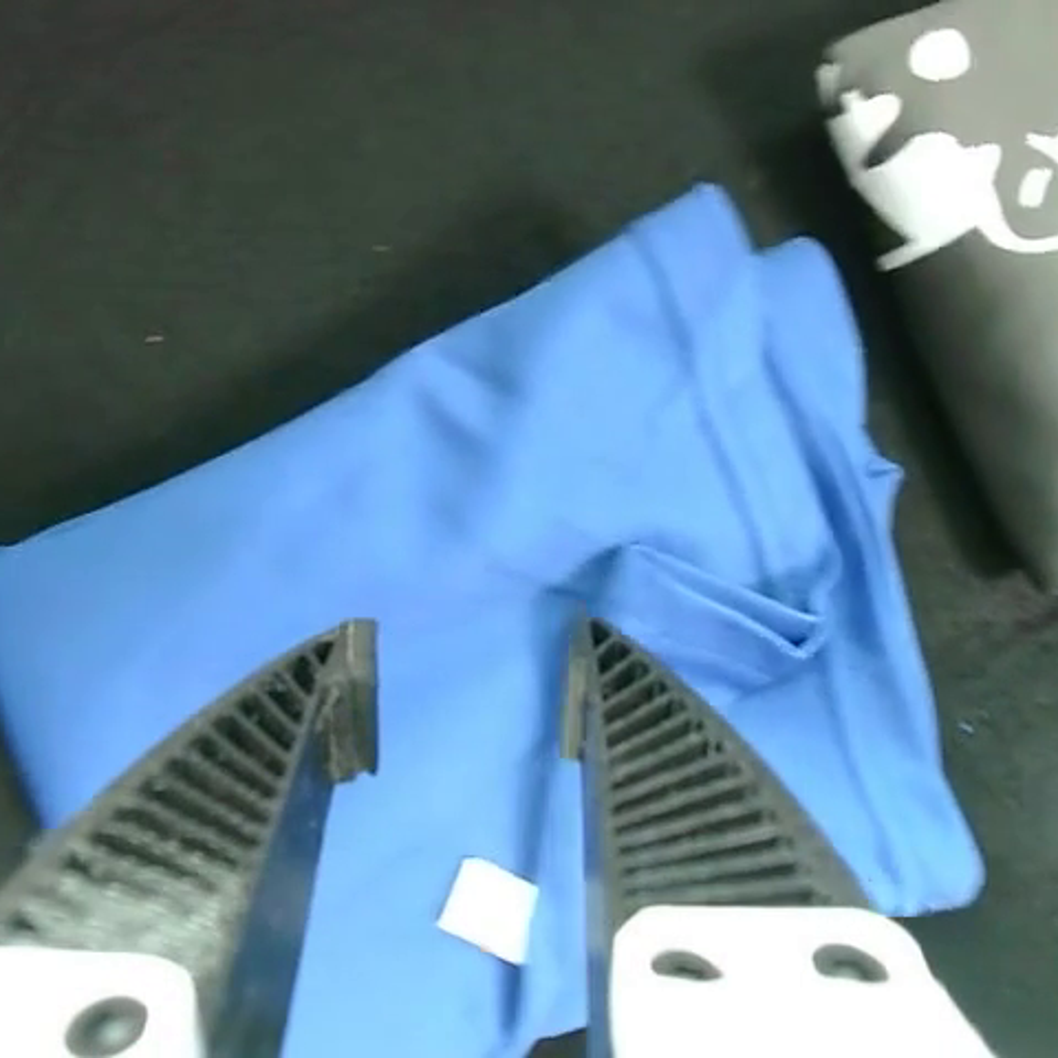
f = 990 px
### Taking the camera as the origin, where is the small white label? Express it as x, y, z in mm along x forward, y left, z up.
[230, -2, -86]

